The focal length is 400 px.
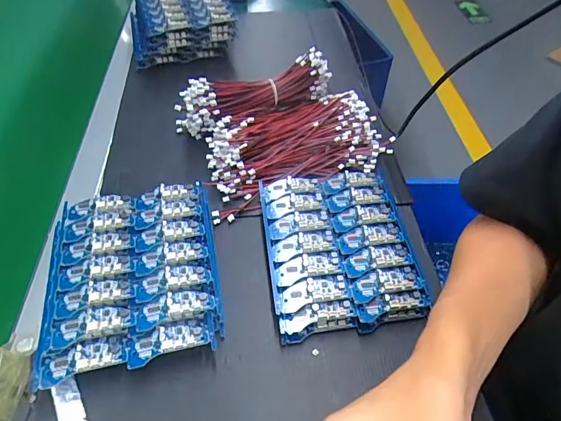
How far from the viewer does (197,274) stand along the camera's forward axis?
14.18 inches

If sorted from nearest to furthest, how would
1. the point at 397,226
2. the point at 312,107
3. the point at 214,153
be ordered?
1. the point at 397,226
2. the point at 214,153
3. the point at 312,107

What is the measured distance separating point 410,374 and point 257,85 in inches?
15.52

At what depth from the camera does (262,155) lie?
480 millimetres

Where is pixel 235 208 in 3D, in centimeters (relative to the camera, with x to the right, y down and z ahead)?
(-4.9, -0.2, 45.0)

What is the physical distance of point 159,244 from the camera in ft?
1.242

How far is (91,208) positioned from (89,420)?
0.192 metres

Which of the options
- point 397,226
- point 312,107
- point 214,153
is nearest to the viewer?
point 397,226

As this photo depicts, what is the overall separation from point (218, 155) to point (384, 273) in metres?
0.230

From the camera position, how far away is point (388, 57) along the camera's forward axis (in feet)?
4.682

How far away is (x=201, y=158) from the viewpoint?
0.485 meters

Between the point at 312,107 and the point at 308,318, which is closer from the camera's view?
the point at 308,318

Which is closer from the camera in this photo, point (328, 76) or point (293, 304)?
point (293, 304)

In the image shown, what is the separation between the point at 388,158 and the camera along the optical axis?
486 mm

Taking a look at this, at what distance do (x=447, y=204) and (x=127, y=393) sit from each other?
95.8 cm

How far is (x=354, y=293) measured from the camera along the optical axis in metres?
0.360

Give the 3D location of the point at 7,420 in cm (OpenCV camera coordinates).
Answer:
(-19.9, 15.3, 29.9)

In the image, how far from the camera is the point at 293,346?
14.10 inches

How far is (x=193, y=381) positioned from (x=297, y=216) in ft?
0.590

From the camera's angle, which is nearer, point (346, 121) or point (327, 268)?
point (327, 268)

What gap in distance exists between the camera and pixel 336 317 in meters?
0.356

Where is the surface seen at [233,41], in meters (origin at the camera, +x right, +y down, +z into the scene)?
(-0.074, -0.264, 0.633)

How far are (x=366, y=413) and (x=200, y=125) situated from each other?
38.3 cm
